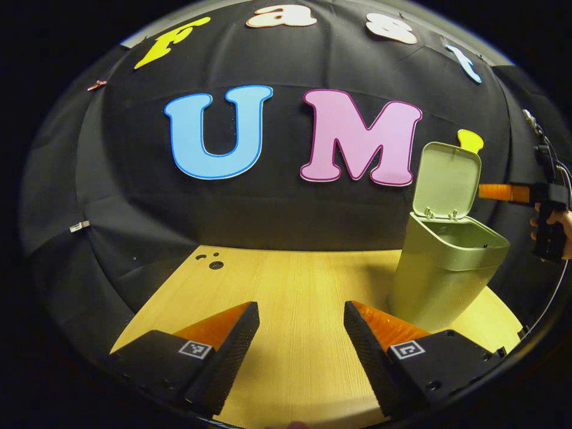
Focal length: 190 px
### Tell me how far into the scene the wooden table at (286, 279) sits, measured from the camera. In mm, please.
approximately 561 millimeters

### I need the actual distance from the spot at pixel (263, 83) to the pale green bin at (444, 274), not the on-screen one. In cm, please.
approximately 61.5 centimeters

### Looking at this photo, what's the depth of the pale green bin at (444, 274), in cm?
approximately 22.3 centimeters

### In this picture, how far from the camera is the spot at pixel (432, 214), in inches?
approximately 14.0 inches

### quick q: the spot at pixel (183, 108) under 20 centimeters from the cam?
no

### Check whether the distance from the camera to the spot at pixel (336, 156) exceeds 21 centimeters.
yes

